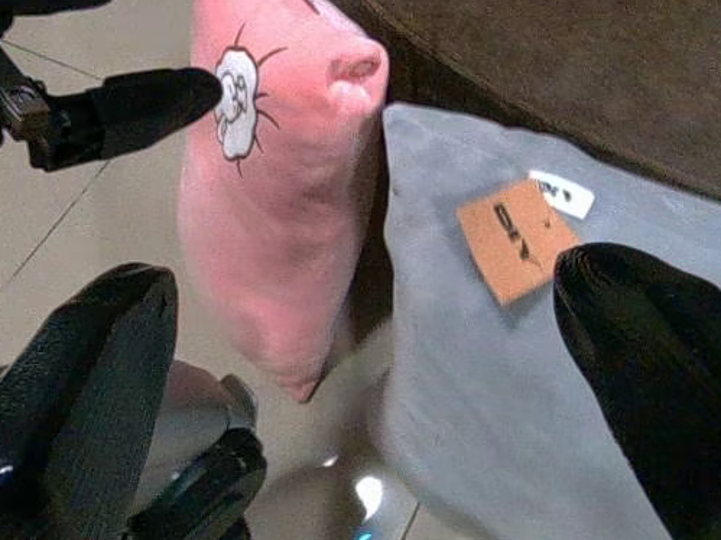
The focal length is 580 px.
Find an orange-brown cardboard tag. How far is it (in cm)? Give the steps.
Position in the image: (516, 236)
Endpoints: (497, 193), (543, 283)
Size in pixels = sqrt((543 - 497)**2 + (283 - 193)**2) = 101 px
Actual size ~ 4.3 cm
Depth = focal length * actual size / size in pixels = 580 * 4.3 / 101 = 24.7 cm
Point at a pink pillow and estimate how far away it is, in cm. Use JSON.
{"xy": [278, 173], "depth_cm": 41.2}
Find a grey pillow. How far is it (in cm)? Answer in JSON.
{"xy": [490, 423], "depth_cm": 27.8}
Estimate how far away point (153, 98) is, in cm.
20.3
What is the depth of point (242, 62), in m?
0.406
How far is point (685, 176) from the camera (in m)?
0.271
